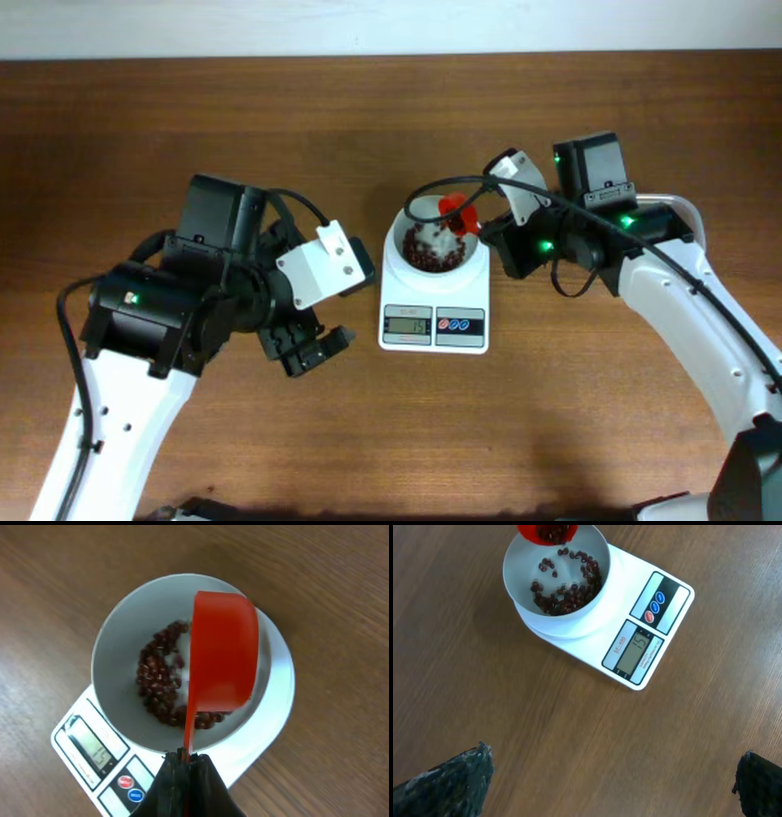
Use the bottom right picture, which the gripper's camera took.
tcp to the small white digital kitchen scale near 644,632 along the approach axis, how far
about 0.253 m

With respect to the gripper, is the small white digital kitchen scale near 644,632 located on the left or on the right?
right

